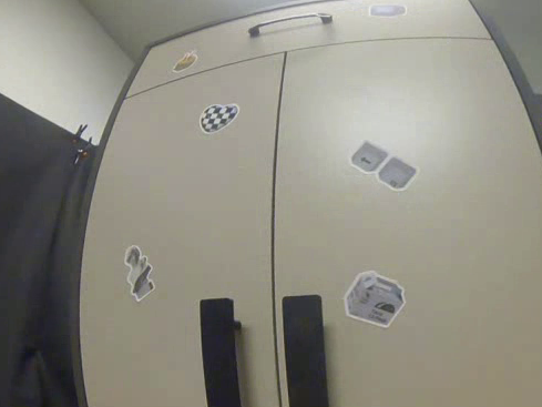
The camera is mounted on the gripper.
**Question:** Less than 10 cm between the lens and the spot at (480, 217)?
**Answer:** No

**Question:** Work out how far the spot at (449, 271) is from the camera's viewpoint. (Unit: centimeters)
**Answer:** About 24.4 cm

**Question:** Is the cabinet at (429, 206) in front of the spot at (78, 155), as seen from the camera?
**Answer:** Yes

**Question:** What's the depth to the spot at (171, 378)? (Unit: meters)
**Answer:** About 0.295 m

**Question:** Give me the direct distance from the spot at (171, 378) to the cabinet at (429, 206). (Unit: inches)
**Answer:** About 11.6 in

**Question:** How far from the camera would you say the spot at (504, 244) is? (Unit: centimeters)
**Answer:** About 23.6 cm

